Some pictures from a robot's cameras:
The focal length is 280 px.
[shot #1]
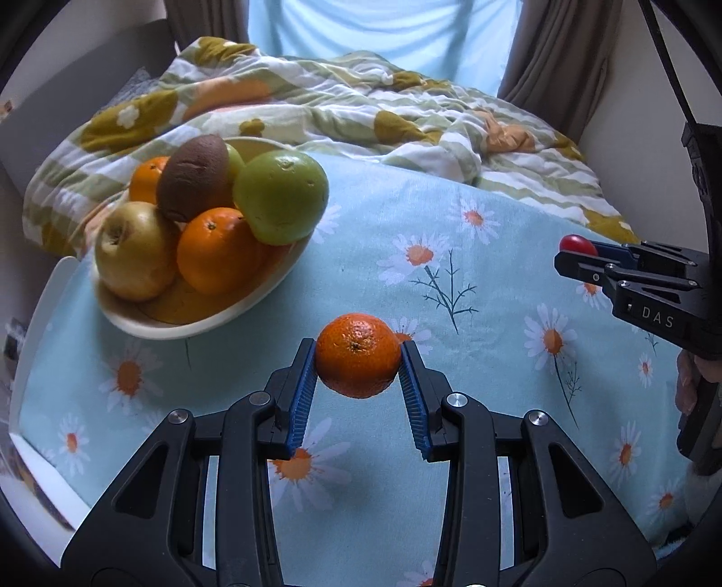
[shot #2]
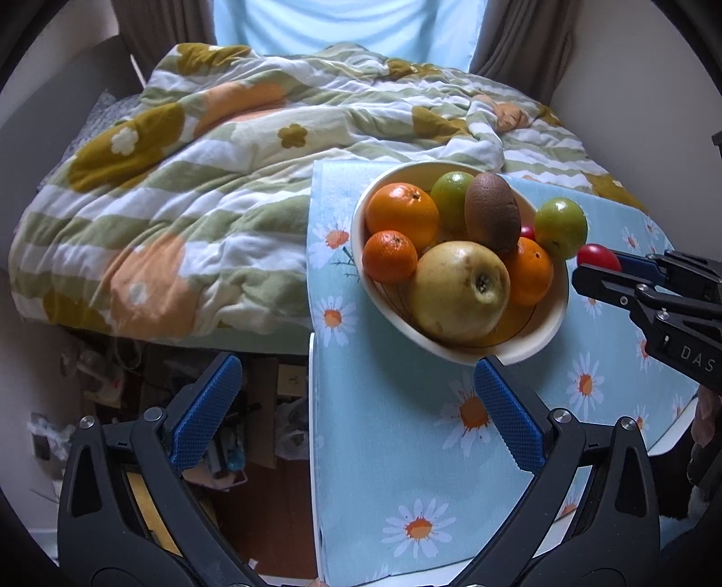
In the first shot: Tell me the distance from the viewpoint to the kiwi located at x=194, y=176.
14.5 centimetres
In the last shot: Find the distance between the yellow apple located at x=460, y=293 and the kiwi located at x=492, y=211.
6.7 centimetres
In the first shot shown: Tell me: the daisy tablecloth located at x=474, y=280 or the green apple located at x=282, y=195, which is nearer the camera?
the green apple
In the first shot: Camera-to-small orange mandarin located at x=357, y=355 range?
10.0 centimetres
